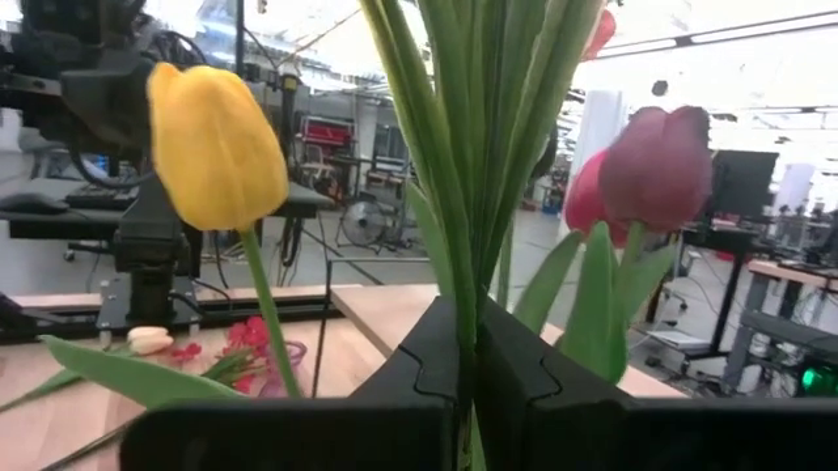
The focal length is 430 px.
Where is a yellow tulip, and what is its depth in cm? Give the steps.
Position in the image: (216, 155)
Endpoints: (156, 169), (263, 116)
Size in the image = sqrt((263 - 156)**2 + (169 - 116)**2) = 119 px
Actual size ~ 3.4 cm
Distance = focal length * actual size / size in the image = 430 * 3.4 / 119 = 12.3 cm
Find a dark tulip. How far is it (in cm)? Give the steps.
Position in the image: (656, 172)
Endpoints: (655, 107), (655, 232)
Size in the image = 232 - 107 = 125 px
Actual size ~ 4.3 cm
Distance = focal length * actual size / size in the image = 430 * 4.3 / 125 = 14.8 cm
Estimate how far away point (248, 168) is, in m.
0.121
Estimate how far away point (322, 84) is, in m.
4.850
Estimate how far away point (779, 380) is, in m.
2.474
